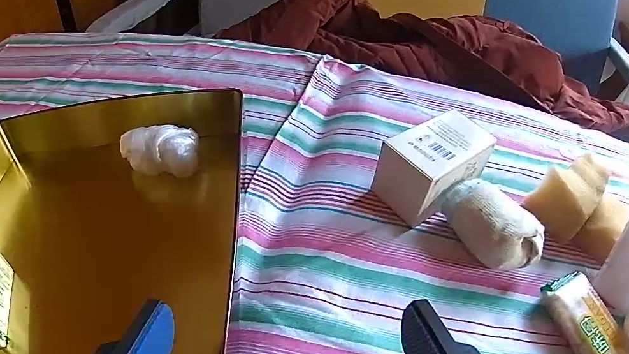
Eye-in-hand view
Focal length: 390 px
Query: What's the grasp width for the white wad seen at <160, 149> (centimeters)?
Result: 4.2 cm
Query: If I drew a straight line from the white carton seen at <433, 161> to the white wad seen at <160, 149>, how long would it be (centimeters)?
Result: 21.3 cm
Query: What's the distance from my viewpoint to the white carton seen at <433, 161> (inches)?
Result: 10.5 in
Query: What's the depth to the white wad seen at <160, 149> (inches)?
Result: 12.1 in
